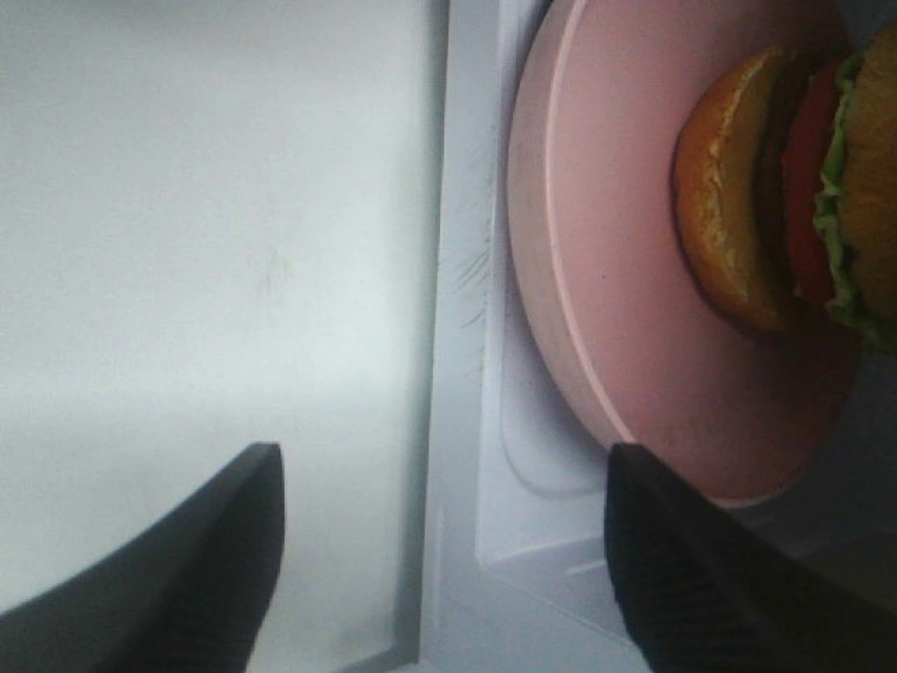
[request] Horizontally, is the gripper to the left or right of the pink plate @ (733, 405) in the frame?
[reply] Left
[request] is the pink plate @ (733, 405) down or up from the burger in the photo? one word answer
[reply] Down
[request] In this photo, is the gripper on the left or the right side of the burger?
[reply] Left
